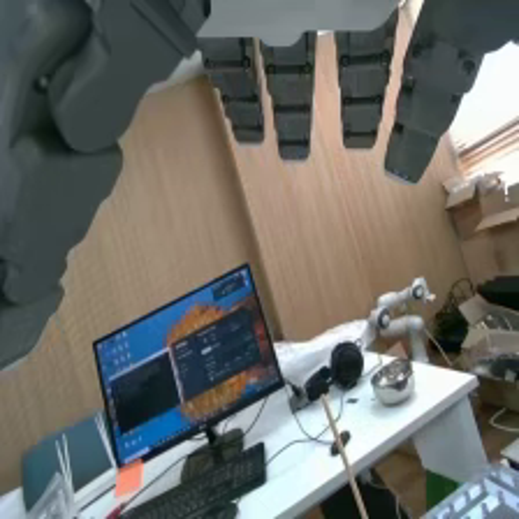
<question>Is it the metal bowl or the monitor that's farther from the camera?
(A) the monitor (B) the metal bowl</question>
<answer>(A)</answer>
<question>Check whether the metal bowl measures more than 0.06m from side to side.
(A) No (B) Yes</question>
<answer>(B)</answer>
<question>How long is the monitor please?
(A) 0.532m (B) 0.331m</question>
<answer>(A)</answer>
